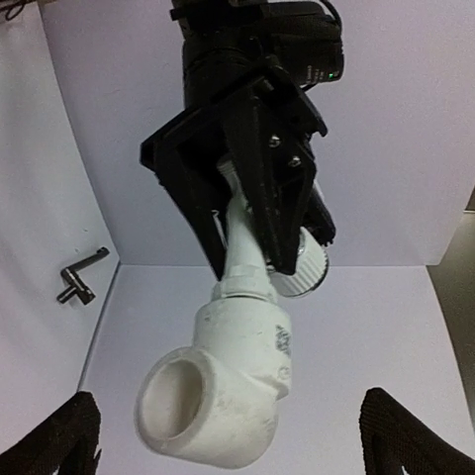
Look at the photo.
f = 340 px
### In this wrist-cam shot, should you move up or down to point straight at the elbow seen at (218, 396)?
Up, as the camera sees it.

